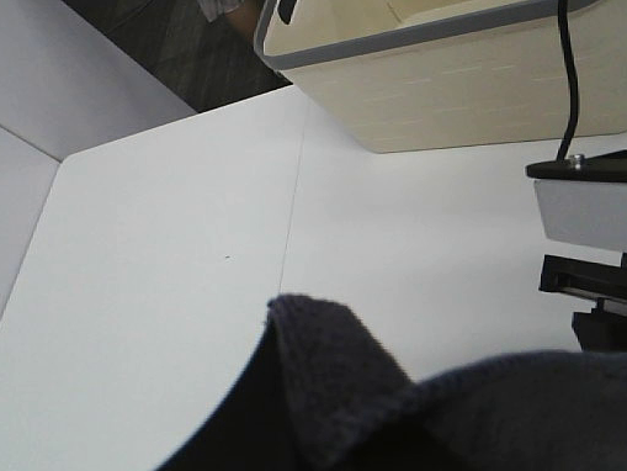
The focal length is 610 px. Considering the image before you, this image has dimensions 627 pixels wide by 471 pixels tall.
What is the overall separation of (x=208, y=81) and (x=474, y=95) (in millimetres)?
2093

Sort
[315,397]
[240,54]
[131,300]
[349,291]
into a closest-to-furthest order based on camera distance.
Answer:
[315,397]
[349,291]
[131,300]
[240,54]

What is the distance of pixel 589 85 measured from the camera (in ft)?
1.63

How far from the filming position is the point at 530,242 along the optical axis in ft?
1.90

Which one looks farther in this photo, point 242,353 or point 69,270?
point 69,270

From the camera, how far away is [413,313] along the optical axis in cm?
61.8

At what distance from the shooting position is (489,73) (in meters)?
0.51

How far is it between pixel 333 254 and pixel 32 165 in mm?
642

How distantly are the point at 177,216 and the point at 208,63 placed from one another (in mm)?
1822

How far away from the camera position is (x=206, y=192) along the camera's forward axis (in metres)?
0.87

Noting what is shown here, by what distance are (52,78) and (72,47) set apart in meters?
0.10

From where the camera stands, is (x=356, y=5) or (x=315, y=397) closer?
(x=315, y=397)

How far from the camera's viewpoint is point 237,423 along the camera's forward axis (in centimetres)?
8.1

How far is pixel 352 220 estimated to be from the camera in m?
0.71

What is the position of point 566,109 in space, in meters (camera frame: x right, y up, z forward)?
(0.224, 0.112, 0.541)

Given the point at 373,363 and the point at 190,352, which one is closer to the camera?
the point at 373,363

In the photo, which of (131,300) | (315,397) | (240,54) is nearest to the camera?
(315,397)

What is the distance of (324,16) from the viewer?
64.6cm

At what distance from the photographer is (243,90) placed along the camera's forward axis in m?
2.33

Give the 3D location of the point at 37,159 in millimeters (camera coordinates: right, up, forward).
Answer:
(-489, 135, 1069)

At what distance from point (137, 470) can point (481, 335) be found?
1.422 ft

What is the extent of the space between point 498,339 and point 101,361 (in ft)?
1.79

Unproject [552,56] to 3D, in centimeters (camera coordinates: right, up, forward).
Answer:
(18.4, 13.8, 46.7)
